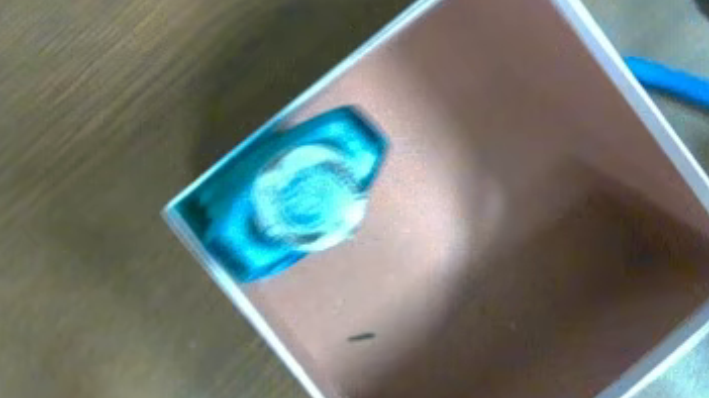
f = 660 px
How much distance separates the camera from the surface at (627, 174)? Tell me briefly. About 358 mm.
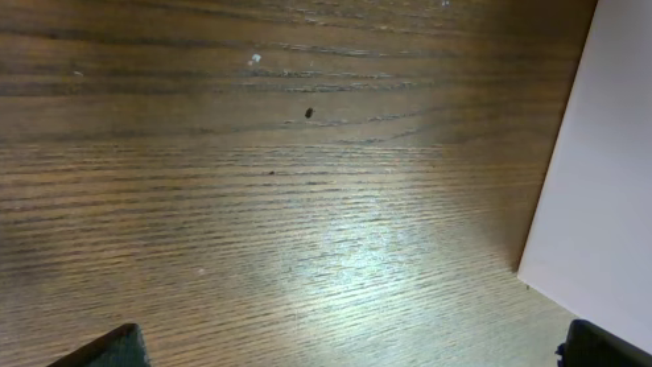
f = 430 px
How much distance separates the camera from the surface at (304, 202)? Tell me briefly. About 133 mm.
